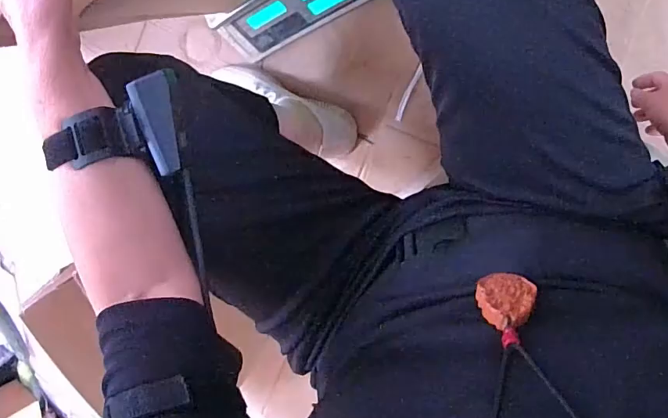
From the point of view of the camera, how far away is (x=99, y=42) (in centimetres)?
72.3

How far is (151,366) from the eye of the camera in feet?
0.850

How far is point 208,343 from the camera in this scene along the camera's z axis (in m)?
0.299

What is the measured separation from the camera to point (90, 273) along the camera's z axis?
0.297 metres

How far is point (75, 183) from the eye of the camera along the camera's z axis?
0.941ft

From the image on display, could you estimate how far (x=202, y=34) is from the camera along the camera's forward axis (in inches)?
29.30

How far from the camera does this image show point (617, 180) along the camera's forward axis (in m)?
0.307

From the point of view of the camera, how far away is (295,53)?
70.2cm

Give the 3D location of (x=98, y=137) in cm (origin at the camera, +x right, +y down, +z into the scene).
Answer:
(-15.6, -4.1, 28.9)

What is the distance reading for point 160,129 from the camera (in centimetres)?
30.8
